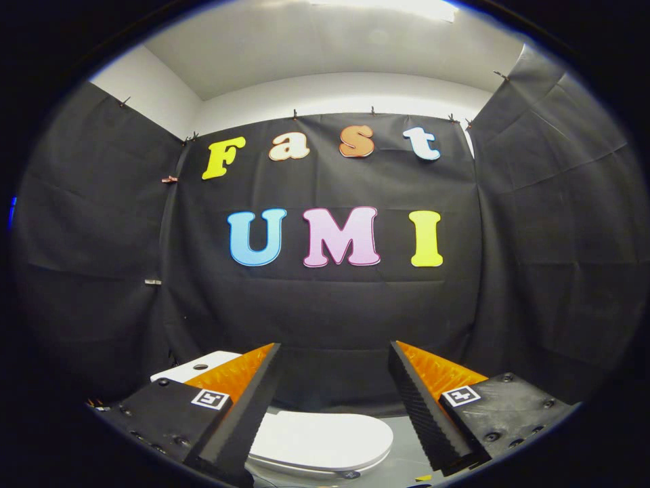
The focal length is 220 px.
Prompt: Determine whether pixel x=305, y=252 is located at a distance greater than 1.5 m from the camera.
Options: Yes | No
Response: No

